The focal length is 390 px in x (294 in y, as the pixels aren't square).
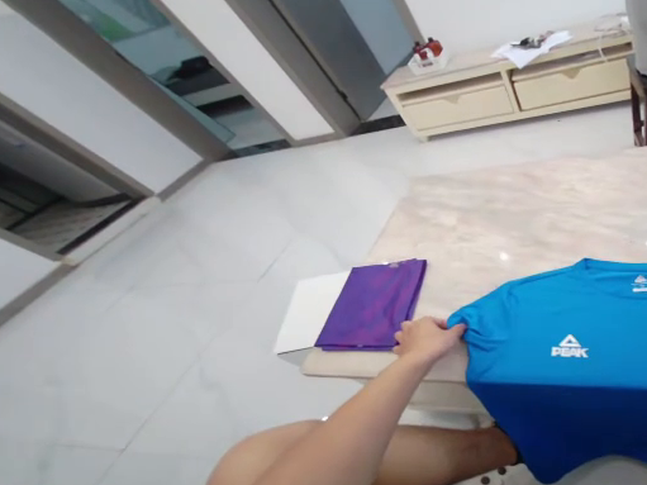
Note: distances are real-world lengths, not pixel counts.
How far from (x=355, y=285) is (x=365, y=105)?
2.754 metres

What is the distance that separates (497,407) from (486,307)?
0.196 m

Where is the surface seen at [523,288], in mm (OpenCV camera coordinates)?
(310, 101, 584)

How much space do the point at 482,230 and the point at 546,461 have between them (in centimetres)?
57.0

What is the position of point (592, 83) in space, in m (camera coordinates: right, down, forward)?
(1.156, -0.984, 1.500)

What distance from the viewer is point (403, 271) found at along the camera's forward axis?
784 mm

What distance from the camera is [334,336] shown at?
0.737 metres

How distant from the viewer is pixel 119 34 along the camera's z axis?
271.49 inches

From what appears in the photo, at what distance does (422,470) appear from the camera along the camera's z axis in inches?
19.55

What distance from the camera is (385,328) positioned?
0.693m

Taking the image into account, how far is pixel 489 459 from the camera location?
22.46 inches

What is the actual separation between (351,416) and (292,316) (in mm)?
1015

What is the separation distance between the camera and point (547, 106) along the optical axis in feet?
5.708

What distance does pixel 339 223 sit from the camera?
2066mm

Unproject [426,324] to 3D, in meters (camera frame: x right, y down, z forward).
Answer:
(0.137, 0.156, 0.552)

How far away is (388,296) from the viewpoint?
75.1cm
